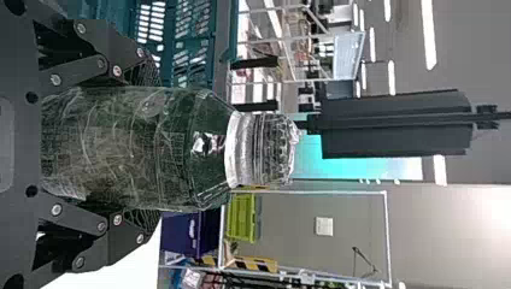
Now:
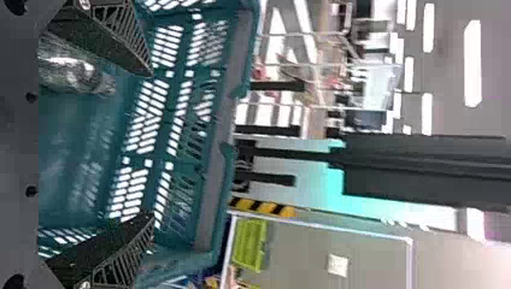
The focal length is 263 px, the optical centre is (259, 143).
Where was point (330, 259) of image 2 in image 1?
[318, 222]
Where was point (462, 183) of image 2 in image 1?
[426, 133]
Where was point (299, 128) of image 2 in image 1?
[275, 102]
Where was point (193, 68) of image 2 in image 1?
[185, 38]
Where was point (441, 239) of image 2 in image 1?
[410, 189]
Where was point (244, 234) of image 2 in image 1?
[234, 209]
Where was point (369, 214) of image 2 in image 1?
[347, 176]
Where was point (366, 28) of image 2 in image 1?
[328, 1]
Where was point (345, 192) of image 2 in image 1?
[324, 156]
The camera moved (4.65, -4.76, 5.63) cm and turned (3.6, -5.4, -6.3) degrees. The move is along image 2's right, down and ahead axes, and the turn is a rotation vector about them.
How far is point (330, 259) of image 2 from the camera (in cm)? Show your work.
In image 1: (318, 222)
Lens distortion: small
Corrected for the turn = (318, 222) rotated by (-3.6, 5.4, 6.3) degrees = (336, 250)
Disparity in y = 250 - 259 = -9 px, too small to triangulate
Depth by eye ~ 184.2 cm
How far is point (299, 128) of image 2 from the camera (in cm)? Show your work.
In image 1: (275, 102)
Lens distortion: small
Corrected for the turn = (275, 102) rotated by (-3.6, 5.4, 6.3) degrees = (303, 122)
Disparity in y = 122 - 128 = -6 px, too small to triangulate
Depth by eye ~ 167.0 cm
